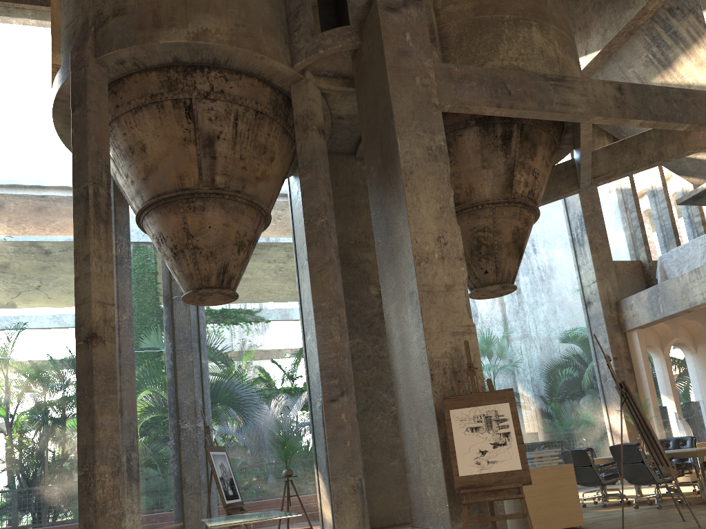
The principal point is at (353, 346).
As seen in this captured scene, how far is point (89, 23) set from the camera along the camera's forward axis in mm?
7768

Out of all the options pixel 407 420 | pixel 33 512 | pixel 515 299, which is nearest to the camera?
pixel 407 420

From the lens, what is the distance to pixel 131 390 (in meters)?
9.71

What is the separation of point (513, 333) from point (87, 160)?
50.0m

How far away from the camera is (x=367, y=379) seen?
10.0 metres

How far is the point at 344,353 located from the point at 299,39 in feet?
14.1

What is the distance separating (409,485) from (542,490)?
1.50 m

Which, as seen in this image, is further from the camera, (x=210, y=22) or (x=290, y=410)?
(x=290, y=410)

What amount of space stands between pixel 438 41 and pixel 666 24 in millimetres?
6566

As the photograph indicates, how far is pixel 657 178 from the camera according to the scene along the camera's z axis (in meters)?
15.1

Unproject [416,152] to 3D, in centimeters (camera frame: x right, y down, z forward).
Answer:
(72, -222, 693)

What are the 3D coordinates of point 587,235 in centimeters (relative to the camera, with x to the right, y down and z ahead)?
(542, -258, 1404)

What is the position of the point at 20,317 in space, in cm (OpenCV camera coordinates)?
(-2267, -199, 4130)

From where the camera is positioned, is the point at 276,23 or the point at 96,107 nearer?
the point at 96,107

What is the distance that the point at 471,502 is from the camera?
5499mm

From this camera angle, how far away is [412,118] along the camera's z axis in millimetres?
7032

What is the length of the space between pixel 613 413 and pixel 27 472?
109 ft

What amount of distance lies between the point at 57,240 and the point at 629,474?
142 ft

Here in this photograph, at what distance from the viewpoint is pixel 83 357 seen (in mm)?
6803

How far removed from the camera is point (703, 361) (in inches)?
554

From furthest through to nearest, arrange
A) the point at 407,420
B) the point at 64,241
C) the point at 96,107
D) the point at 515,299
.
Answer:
the point at 515,299, the point at 64,241, the point at 96,107, the point at 407,420

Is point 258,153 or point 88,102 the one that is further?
point 258,153

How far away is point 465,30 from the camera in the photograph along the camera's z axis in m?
9.10
